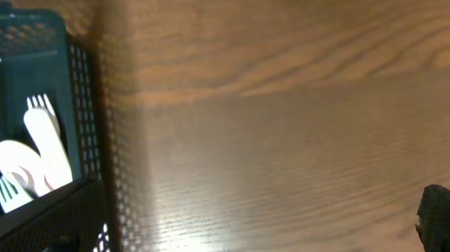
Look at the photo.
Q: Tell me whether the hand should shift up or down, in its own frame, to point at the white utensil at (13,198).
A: It's down.
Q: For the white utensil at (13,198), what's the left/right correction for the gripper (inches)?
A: 9.2 in to the left, roughly.
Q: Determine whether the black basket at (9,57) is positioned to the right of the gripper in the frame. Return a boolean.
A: False
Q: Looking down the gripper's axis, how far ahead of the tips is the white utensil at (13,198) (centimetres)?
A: It's 16.6 cm.
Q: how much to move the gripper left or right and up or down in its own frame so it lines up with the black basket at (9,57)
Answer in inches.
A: It's 10.4 in to the left and 1.8 in down in the gripper's frame.
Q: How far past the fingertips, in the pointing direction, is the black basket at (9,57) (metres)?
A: The black basket at (9,57): 0.254 m.
